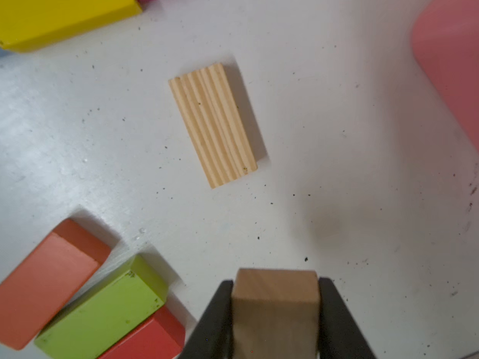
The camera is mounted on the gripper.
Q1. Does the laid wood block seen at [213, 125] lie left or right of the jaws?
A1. left

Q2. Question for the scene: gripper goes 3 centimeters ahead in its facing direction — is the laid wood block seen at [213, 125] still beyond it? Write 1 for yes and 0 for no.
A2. 1

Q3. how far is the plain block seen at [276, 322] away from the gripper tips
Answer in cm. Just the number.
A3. 1.4

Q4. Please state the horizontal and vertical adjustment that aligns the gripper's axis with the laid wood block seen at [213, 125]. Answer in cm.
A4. 3.4 to the left, 3.4 up

